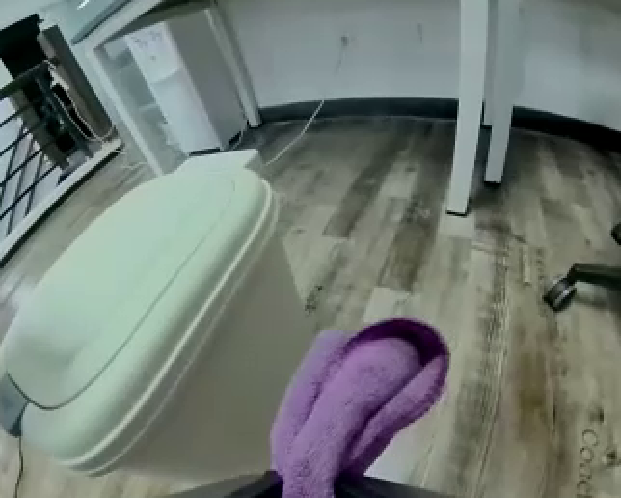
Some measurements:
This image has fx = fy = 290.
how far away is the cloth seen at (340, 415) from the camera in this shot
A) 16.6 cm
B) 9.0 cm
C) 4.9 cm
B) 9.0 cm
Could you estimate how far the spot at pixel (340, 68) is from the camera?
A) 217.4 cm
B) 83.9 cm
C) 135.1 cm
C) 135.1 cm
Say the depth of the spot at pixel (353, 99).
A) 142.3 cm
B) 73.0 cm
A) 142.3 cm
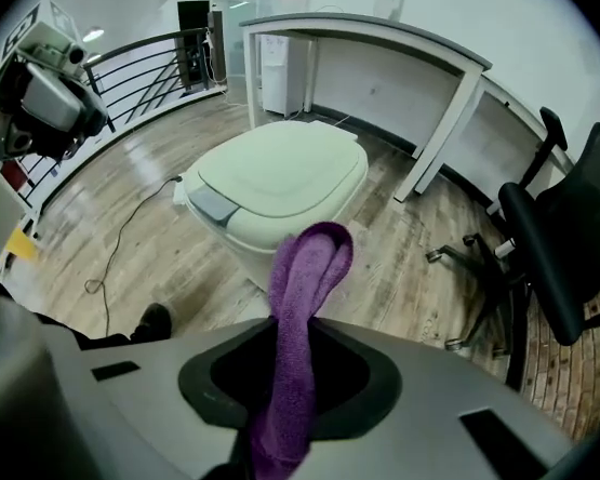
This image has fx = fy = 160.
how far away is the spot at pixel (357, 105) from the camera in this shot
A) 353.6 cm
B) 113.5 cm
C) 242.1 cm
D) 165.8 cm
B) 113.5 cm
Could you estimate how far the bin seen at (278, 182) is from the camera?
A) 9.5 cm
B) 17.6 cm
B) 17.6 cm
Say the depth of the cloth seen at (307, 275).
A) 6.3 cm
B) 10.8 cm
C) 18.3 cm
D) 31.2 cm
B) 10.8 cm
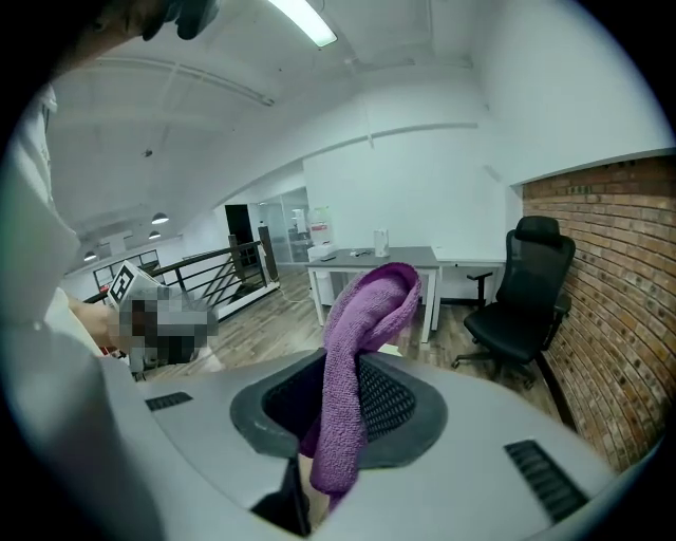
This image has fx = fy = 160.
how far away is the spot at pixel (302, 213) from the camera in this shot
A) 1320.4 cm
B) 684.2 cm
C) 354.6 cm
D) 2547.9 cm
C) 354.6 cm
Could you estimate how far the spot at pixel (475, 242) is from the camera?
A) 251.9 cm
B) 141.9 cm
B) 141.9 cm
Say the depth of the cloth seen at (350, 356).
A) 9.7 cm
B) 17.8 cm
A) 9.7 cm
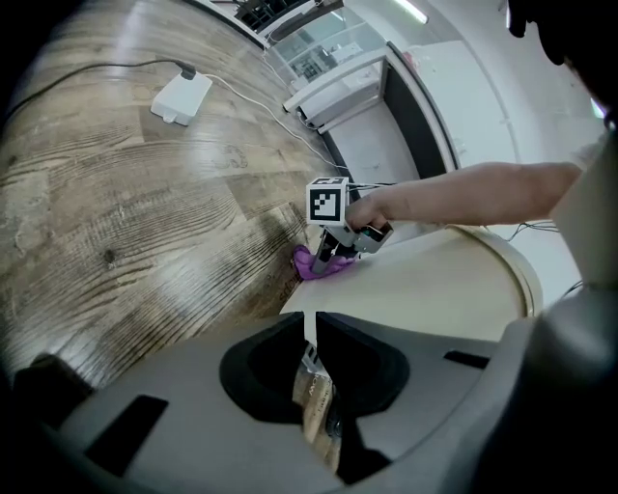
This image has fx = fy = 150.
how far away is the spot at pixel (304, 263) from the camera in this shot
A) 33.6 cm
B) 58.5 cm
A) 33.6 cm
Could you estimate how far the cloth seen at (305, 267) is from the camera?
A) 51.3 cm
B) 33.3 cm
B) 33.3 cm
Say the depth of the spot at pixel (299, 225).
A) 24.2 cm
B) 44.2 cm
B) 44.2 cm
